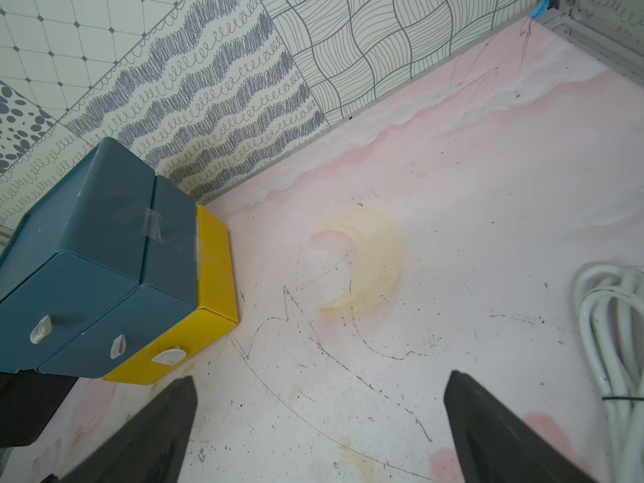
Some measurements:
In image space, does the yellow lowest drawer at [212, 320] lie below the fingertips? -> No.
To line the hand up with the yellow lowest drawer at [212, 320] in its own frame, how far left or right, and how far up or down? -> Go 5.6 in left and 6.7 in down.
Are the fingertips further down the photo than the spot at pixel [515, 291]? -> Yes.
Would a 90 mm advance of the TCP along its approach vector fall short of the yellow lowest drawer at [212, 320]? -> Yes.
